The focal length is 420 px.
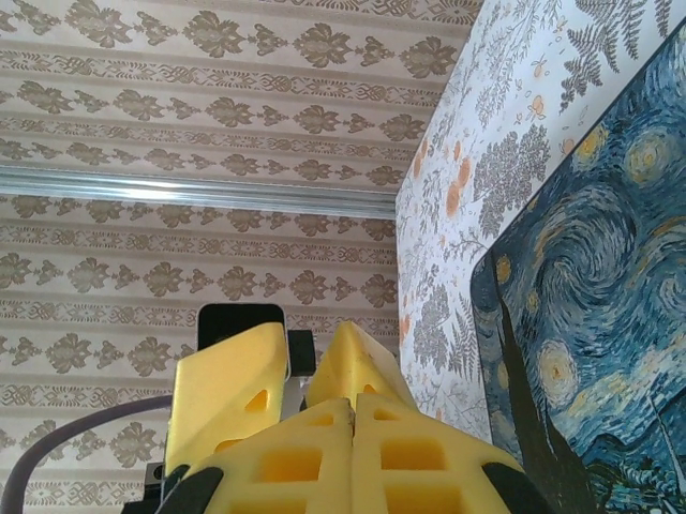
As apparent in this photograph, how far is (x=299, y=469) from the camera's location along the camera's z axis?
2.83 inches

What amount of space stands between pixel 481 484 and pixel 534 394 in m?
0.117

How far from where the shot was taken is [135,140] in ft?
2.332

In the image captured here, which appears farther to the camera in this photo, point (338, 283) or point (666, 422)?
point (338, 283)

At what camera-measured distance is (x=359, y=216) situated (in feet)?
2.847

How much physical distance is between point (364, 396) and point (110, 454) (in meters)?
0.753

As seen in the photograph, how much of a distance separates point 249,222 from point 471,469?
812 millimetres

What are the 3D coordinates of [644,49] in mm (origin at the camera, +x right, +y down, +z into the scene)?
(151, -105, 210)

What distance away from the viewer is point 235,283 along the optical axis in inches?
31.20

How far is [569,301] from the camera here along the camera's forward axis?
141 millimetres

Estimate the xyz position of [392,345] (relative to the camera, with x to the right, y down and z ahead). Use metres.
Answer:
(0.087, 0.166, 0.783)

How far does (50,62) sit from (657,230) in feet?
2.307

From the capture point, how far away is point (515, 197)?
0.335 m

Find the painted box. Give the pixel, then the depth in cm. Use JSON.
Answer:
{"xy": [601, 268], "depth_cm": 12.6}

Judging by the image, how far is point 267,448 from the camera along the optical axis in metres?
0.071

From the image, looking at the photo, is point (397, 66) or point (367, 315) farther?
point (367, 315)

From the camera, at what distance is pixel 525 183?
31.9cm

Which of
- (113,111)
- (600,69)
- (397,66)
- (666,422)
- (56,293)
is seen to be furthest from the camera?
(56,293)
